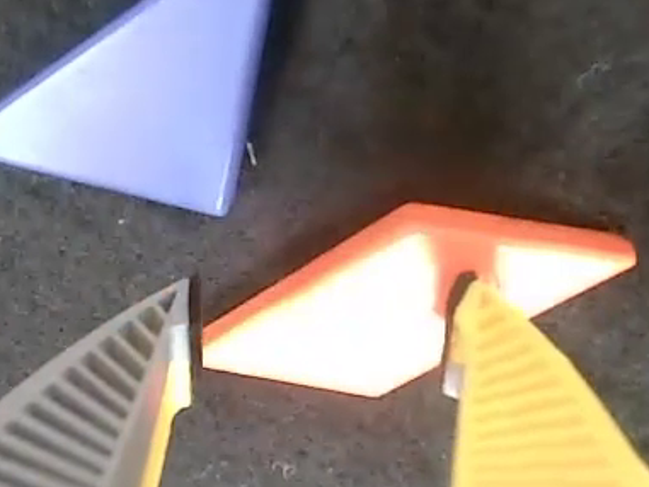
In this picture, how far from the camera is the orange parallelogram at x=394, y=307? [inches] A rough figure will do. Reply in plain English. 5 inches or so.
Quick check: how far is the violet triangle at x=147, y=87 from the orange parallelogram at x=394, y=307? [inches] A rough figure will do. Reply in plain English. Roughly 2 inches in a straight line.
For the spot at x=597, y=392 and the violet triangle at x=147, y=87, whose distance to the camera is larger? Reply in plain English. The more distant is the spot at x=597, y=392.
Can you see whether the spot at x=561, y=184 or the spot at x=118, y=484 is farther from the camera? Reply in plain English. Farther: the spot at x=561, y=184
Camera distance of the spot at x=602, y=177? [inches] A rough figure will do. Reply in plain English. Around 5 inches.
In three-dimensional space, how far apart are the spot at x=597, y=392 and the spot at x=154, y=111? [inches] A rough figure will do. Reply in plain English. roughly 4 inches
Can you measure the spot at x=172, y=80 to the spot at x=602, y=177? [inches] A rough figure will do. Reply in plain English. ~3 inches
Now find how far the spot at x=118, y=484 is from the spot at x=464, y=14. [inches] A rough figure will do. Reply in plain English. Close to 3 inches.
